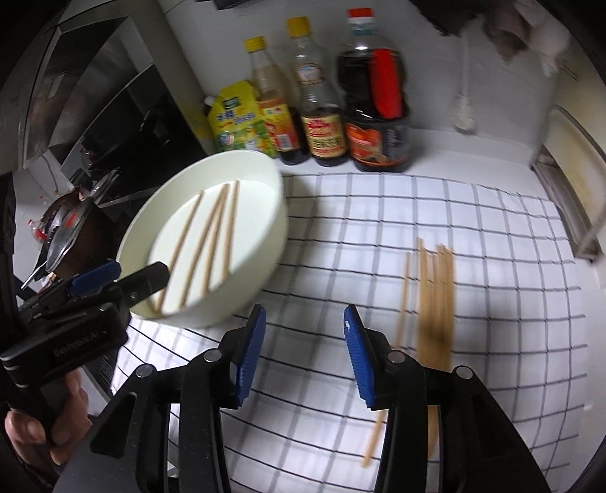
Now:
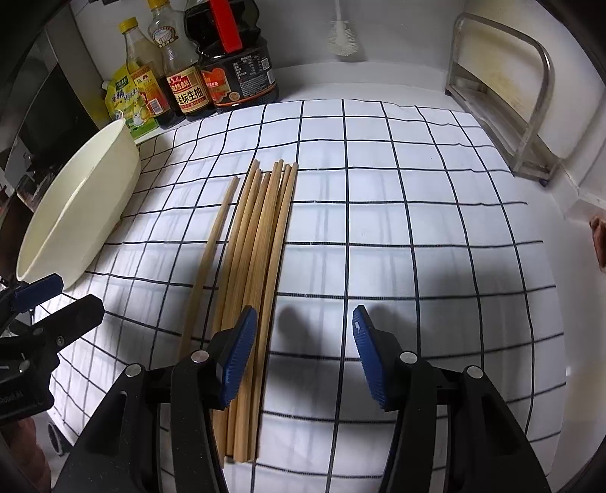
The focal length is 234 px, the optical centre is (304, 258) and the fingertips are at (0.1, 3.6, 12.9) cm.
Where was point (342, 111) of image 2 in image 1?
[475, 198]
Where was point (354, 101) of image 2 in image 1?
[481, 188]
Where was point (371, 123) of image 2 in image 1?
[496, 215]
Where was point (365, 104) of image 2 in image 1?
[488, 192]
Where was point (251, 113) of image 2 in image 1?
[402, 182]
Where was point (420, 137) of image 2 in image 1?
[525, 230]
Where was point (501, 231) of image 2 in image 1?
[563, 308]
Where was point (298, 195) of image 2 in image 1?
[458, 278]
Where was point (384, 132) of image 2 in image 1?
[504, 224]
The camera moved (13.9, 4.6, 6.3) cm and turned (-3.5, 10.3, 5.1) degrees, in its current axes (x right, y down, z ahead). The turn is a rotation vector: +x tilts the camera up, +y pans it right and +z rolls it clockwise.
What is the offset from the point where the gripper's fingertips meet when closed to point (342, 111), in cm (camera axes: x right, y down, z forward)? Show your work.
Same point in image 1: (475, 198)
Lens distortion: too large to triangulate
Depth ~ 22.0 cm
Right of the camera ~ 4.3 cm
Down from the camera ~ -16.4 cm
From the fingertips = (right, down, depth) - fingertips = (4.3, -16.4, 22.0) - (0.1, 3.6, 12.9) = (4.2, -20.0, 9.1) cm
Is that point where the fingertips would close? no
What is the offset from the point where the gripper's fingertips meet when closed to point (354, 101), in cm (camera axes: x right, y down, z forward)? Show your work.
Same point in image 1: (481, 188)
Lens distortion: too large to triangulate
Depth ~ 22.4 cm
Right of the camera ~ 5.9 cm
Down from the camera ~ -18.5 cm
From the fingertips = (right, down, depth) - fingertips = (5.9, -18.5, 22.4) - (0.1, 3.6, 12.9) = (5.8, -22.1, 9.5) cm
Is that point where the fingertips would close? no
